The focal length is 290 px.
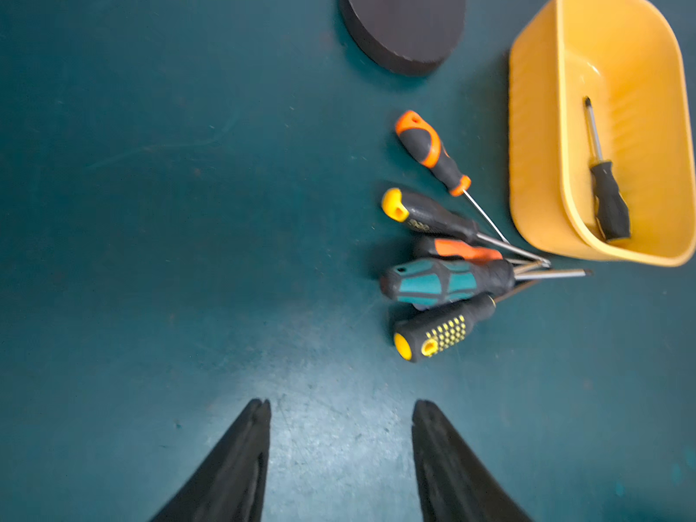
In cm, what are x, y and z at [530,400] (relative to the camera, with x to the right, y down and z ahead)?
(16.4, 11.7, 26.7)

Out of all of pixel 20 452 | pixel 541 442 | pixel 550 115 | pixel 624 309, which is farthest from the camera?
pixel 624 309

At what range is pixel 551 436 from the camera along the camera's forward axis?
0.882 ft

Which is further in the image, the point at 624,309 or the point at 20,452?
the point at 624,309

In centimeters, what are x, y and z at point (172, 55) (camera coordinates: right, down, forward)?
(-12.7, -14.0, 20.7)

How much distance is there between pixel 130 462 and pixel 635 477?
43.6 cm

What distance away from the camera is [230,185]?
0.209 metres

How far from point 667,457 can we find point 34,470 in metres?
0.533

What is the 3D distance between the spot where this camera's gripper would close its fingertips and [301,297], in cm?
12.7

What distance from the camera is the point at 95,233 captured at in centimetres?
18.2

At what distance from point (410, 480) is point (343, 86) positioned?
30.0 centimetres

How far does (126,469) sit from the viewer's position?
17.5 cm

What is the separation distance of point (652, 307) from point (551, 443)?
7.69 inches

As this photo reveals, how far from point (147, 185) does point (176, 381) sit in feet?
0.403

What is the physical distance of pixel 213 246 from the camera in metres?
0.202

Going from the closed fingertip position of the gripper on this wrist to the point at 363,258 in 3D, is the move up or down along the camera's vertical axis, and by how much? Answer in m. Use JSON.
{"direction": "up", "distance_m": 0.051}

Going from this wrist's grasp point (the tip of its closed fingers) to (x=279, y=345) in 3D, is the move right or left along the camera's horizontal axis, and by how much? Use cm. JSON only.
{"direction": "left", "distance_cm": 4.8}

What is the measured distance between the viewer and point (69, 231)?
17.8 centimetres

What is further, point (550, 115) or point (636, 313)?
point (636, 313)

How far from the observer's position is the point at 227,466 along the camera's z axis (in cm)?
6.9

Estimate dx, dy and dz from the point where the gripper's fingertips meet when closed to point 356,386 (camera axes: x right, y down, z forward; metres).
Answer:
(0.008, 0.039, 0.125)

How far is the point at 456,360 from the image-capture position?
0.249m

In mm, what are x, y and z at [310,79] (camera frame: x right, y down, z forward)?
(-31, -140, 237)

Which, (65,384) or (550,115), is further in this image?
(550,115)

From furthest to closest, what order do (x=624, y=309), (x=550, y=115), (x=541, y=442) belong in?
1. (x=624, y=309)
2. (x=541, y=442)
3. (x=550, y=115)

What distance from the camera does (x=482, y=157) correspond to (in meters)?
0.280

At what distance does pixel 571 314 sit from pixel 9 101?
46.8 cm
